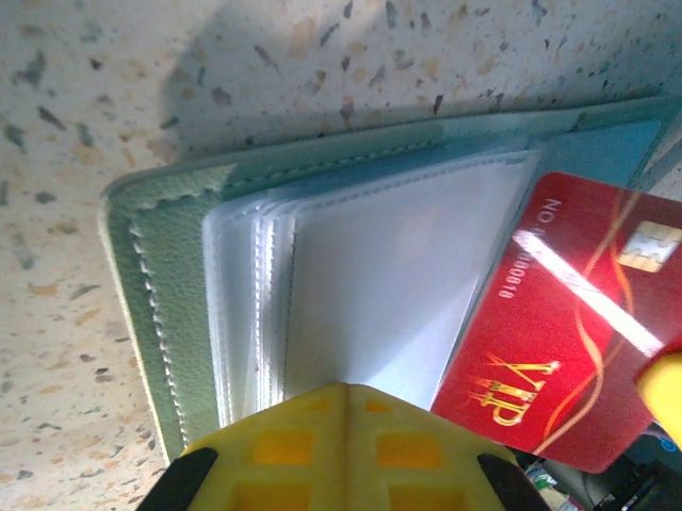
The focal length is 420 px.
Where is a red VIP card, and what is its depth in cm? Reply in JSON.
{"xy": [555, 319], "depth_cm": 10.4}
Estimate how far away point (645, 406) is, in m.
0.108
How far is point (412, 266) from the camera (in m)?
0.085
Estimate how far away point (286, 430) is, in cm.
7.0
